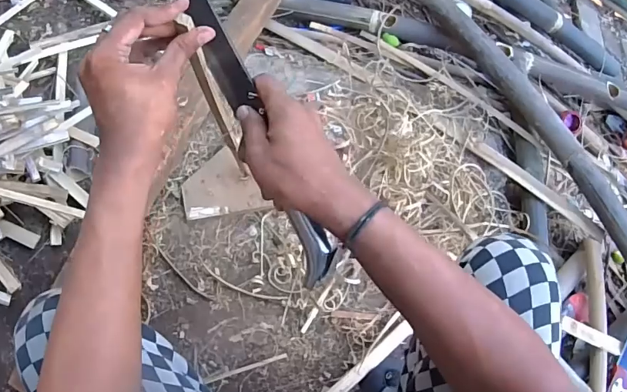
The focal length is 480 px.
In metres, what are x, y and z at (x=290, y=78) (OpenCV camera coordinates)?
(-0.045, -0.249, 0.983)

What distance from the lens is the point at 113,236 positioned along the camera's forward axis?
0.322 metres

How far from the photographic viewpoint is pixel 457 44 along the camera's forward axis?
1.035m

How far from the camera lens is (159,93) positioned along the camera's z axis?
34.4cm

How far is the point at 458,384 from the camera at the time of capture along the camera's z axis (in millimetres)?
347

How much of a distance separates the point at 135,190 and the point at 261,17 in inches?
30.40

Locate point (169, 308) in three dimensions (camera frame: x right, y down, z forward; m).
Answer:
(-0.232, 0.182, 0.730)

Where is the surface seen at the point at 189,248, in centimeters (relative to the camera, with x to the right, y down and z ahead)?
(-20.8, 8.8, 77.3)

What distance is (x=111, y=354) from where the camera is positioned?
0.307 m

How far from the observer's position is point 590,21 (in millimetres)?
1361

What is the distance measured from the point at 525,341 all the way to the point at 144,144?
32.6 cm

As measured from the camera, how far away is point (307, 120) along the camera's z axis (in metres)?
0.378

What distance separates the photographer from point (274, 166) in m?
0.366

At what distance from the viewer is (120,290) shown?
12.63 inches
